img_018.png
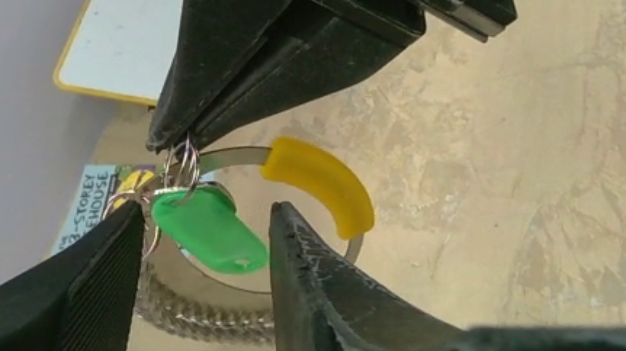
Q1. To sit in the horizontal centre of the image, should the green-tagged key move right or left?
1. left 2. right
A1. 2. right

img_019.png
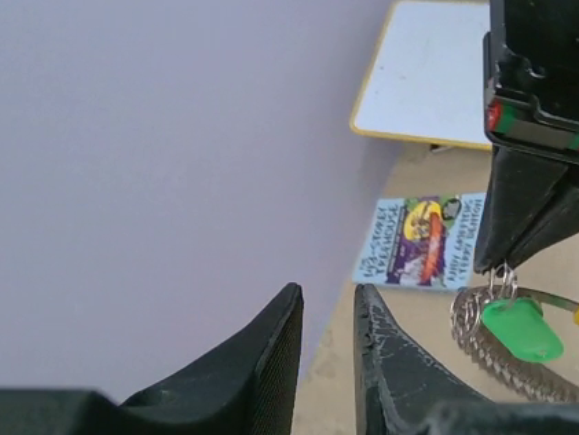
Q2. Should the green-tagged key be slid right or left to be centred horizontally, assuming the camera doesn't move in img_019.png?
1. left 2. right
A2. 1. left

